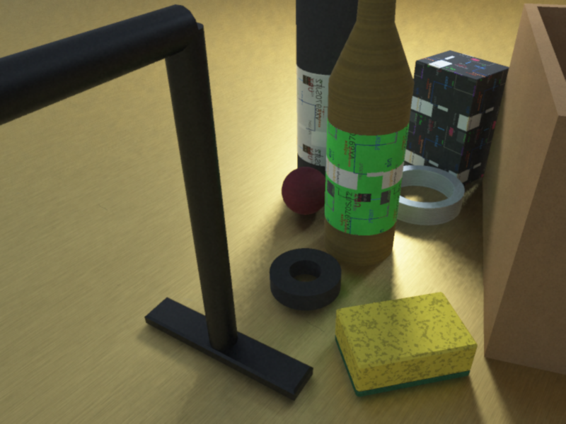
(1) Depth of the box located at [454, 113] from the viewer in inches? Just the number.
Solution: 23.6
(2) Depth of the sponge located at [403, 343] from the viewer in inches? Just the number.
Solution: 15.5
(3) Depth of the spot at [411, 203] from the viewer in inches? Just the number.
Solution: 22.8
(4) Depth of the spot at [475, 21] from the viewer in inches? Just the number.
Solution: 51.4
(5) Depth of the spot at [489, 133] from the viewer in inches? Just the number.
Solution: 24.7
